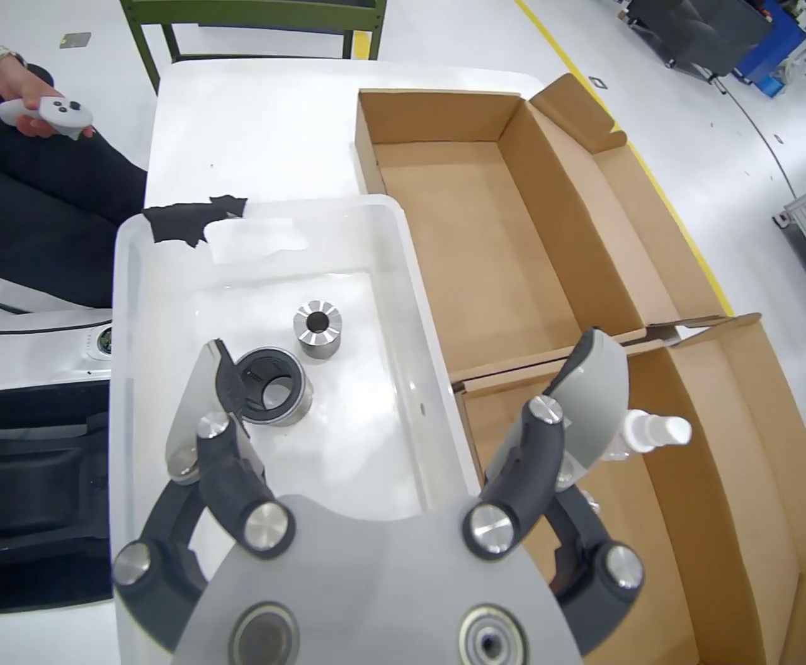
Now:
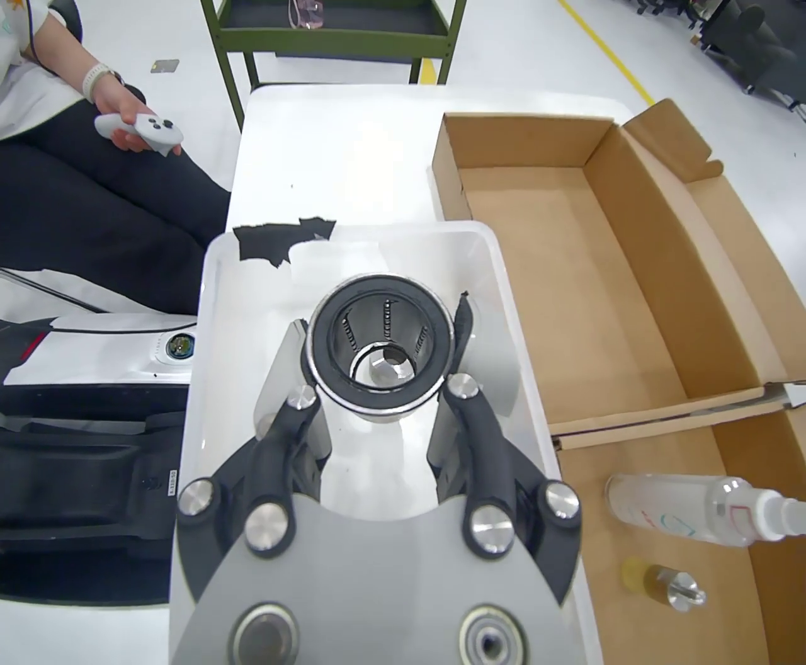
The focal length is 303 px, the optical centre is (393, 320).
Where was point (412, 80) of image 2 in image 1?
[344, 54]
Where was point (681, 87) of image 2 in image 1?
[606, 62]
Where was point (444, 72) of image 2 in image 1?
[375, 45]
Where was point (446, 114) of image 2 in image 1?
[361, 91]
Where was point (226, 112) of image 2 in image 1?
[146, 86]
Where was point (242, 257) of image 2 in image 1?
[156, 239]
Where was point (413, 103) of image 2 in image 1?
[335, 79]
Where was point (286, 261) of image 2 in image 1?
[202, 240]
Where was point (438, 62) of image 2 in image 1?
[369, 34]
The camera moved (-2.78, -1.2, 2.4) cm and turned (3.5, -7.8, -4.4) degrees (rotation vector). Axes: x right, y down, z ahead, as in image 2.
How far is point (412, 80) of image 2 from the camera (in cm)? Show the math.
Match in image 1: (344, 54)
Lens distortion: too large to triangulate
Depth ≈ 120.7 cm
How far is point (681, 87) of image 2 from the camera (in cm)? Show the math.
Match in image 1: (606, 62)
Lens distortion: too large to triangulate
Depth ≈ 180.9 cm
